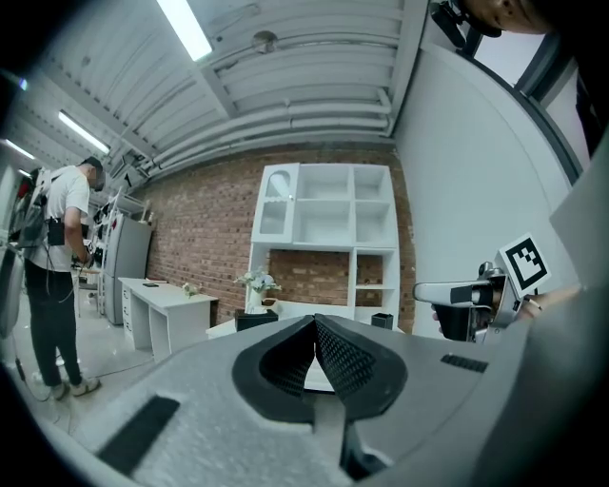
[INFO] depth to point <353, 240>: 88 cm
[INFO] lens-to-point <300, 284> distance: 116 cm
[INFO] measured depth of the tissue box at <255, 321>: 60 cm
[INFO] spatial distance the tissue box at <255, 321> to point <227, 145>: 195 cm
[INFO] nearest pick (point <424, 201>, point <366, 128>): Point <424, 201>
[INFO] viewer distance to point <227, 145>: 144 cm
[INFO] line length point <184, 175> to point <353, 240>: 258 cm
